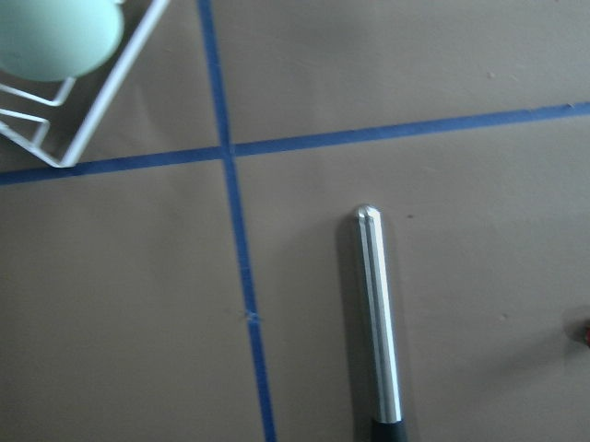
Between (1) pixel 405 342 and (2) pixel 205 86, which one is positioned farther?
(1) pixel 405 342

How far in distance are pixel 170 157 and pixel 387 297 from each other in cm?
20.9

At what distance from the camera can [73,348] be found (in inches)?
14.14

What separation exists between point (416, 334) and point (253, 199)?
0.176 metres

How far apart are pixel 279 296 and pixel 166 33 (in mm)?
224

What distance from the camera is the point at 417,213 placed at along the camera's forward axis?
347 millimetres

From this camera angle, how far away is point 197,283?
0.353 metres

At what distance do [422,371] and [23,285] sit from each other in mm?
340

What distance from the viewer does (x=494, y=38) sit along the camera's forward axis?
33.0 cm

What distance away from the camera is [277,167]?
1.121 ft

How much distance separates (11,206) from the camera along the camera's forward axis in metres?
0.344

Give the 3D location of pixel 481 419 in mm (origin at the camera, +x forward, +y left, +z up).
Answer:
(369, -161, -170)

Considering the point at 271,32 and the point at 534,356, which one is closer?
the point at 271,32

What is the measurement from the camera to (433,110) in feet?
1.104

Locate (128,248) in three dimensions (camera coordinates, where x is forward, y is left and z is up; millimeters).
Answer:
(349, 136, -20)

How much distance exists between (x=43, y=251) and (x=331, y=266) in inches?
9.24

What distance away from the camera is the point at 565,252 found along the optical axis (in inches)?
13.84

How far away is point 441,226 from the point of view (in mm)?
348

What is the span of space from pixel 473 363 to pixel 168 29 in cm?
36.5

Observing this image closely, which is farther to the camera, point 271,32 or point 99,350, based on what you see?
point 99,350

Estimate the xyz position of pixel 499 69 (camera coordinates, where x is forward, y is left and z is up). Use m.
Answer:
(0.333, -0.158, 0.120)
